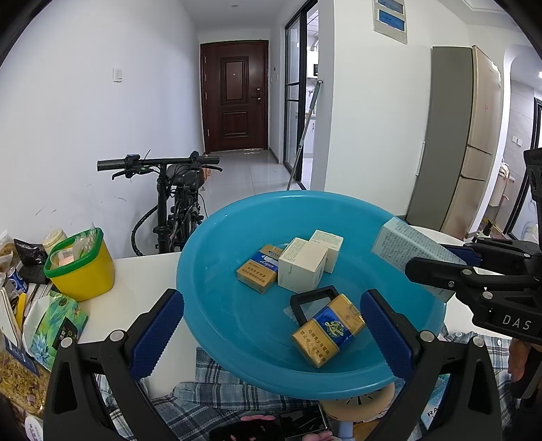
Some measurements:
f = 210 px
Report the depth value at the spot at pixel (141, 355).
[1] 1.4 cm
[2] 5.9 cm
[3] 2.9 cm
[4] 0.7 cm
2
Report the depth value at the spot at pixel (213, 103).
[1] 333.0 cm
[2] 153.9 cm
1
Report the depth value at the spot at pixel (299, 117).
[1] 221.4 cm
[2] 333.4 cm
1
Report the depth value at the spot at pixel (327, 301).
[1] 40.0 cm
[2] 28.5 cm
2
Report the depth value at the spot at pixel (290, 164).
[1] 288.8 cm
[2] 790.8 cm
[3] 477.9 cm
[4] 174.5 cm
1
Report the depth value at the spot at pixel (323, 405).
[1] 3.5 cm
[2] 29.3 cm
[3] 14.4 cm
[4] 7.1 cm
3
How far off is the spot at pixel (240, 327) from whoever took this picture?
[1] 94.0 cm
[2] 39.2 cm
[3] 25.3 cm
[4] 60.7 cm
3
